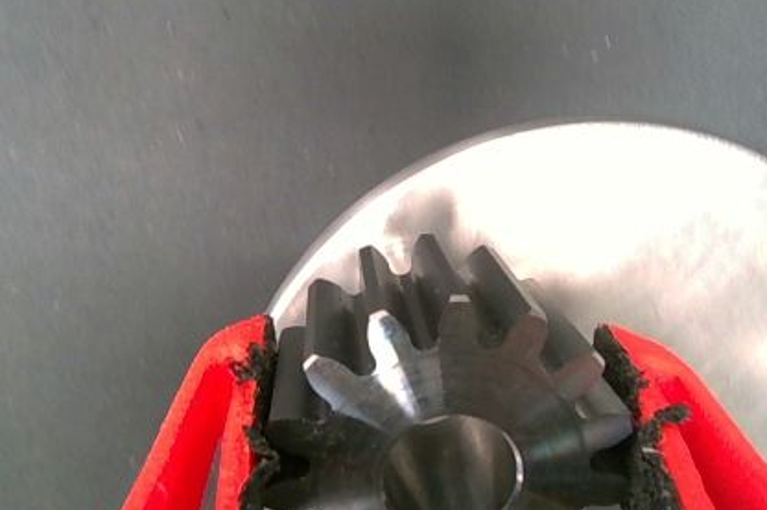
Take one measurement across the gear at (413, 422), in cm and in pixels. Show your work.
Physical span: about 4.0 cm
Opposite edges: (268, 422), (629, 422)
Apparent span = 629 - 268 = 361 px
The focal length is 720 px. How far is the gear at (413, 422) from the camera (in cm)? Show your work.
Distance from the camera = focal length * physical span / apparent span = 720 * 4.0 / 361 = 8.0 cm
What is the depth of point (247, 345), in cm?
8.8
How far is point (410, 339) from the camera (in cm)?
8.2
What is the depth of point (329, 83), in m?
0.123
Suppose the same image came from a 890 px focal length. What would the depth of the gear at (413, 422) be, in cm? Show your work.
Distance from the camera = focal length * physical span / apparent span = 890 * 4.0 / 361 = 9.9 cm
